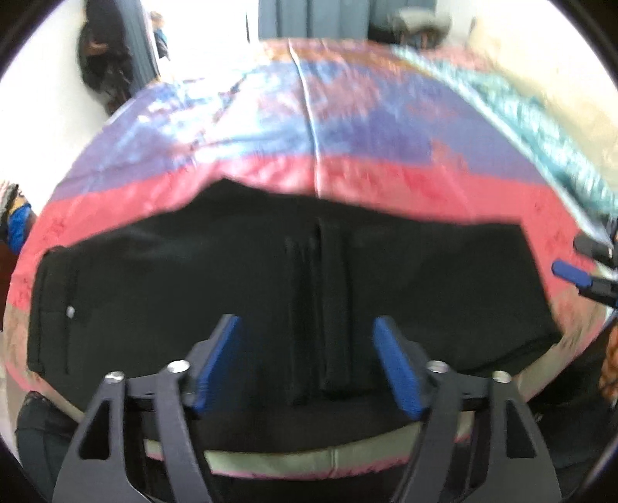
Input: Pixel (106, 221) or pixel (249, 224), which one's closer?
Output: pixel (249, 224)
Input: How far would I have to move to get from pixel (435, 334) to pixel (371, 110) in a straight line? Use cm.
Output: 46.5 cm
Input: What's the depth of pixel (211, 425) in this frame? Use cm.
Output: 13.3 cm
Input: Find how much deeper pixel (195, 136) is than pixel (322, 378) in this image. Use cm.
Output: 21.3 cm
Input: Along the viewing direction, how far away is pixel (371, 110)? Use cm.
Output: 43.7 cm
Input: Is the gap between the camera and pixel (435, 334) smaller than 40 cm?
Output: yep
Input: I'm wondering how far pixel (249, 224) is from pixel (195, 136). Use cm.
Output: 28.3 cm
